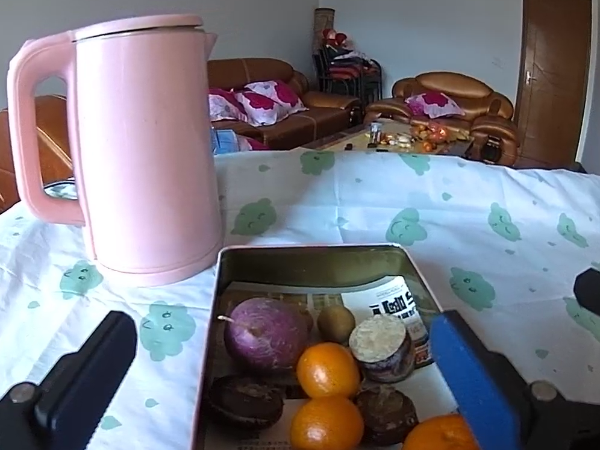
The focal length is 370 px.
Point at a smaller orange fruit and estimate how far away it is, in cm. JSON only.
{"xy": [327, 371], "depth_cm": 19.3}
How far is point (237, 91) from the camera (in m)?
2.83
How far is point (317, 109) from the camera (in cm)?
329.7
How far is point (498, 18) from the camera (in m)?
3.22
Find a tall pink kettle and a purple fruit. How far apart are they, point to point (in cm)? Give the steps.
Tall pink kettle: at (136, 77), depth ≈ 25.1 cm
Purple fruit: at (267, 332), depth ≈ 20.2 cm
Offset across the image ≈ 19.9 cm
Depth offset = 25.1 - 20.2 = 4.9 cm
Distance = √(offset across the image² + depth offset²) = √(19.9² + 4.9²) = 20.5 cm
